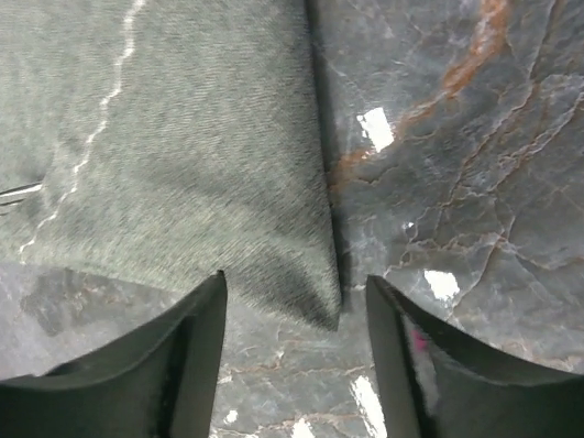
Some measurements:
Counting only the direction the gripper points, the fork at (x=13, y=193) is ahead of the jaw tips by 10 centimetres.
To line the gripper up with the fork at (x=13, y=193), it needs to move 17 centimetres left.
